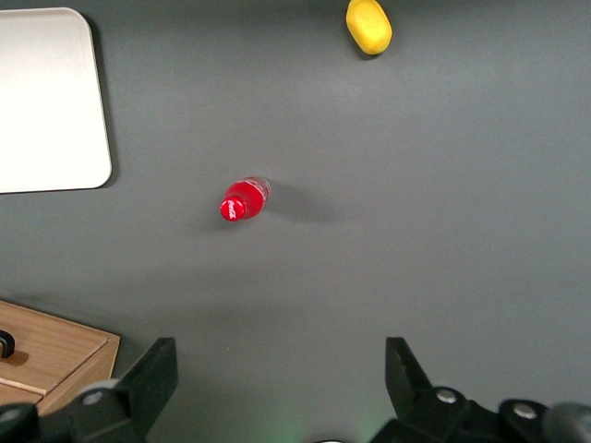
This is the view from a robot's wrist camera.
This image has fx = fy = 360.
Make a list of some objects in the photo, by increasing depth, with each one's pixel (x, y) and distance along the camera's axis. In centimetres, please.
red bottle: [246, 197]; 42.9 cm
yellow lemon: [367, 21]; 50.1 cm
wooden drawer box: [54, 358]; 52.3 cm
white tray: [53, 134]; 56.7 cm

